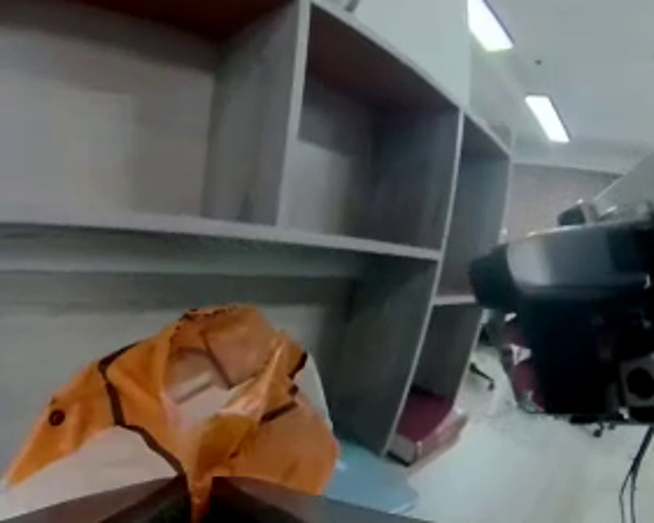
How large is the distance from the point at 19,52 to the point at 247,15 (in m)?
0.217

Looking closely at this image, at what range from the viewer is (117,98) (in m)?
0.291

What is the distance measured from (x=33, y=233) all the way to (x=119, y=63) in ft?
0.626

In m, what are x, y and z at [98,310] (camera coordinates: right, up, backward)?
(-0.228, -0.047, -0.304)

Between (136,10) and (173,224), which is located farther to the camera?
(136,10)

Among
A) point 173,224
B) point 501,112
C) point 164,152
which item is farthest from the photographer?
point 501,112

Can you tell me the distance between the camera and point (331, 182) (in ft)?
1.742

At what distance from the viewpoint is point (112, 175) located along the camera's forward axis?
29.8cm

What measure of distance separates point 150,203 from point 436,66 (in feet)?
2.145

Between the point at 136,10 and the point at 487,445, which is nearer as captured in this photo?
the point at 136,10

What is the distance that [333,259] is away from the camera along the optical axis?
1.775 ft

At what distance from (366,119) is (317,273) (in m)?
0.256

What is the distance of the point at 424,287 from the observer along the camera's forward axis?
541mm

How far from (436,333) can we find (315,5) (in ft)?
2.173

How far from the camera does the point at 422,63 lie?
2.220ft

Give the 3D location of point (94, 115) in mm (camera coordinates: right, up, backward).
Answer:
(-208, 150, -276)

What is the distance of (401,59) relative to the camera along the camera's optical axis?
39.3cm

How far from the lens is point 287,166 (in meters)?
0.296

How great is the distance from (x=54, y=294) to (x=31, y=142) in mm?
149

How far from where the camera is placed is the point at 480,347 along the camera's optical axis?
3.732 meters

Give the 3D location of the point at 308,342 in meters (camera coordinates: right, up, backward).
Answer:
(-0.026, -0.128, -0.556)

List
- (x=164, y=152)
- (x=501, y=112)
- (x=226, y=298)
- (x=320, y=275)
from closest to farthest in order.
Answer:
(x=164, y=152)
(x=226, y=298)
(x=320, y=275)
(x=501, y=112)

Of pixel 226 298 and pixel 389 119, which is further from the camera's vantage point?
pixel 389 119
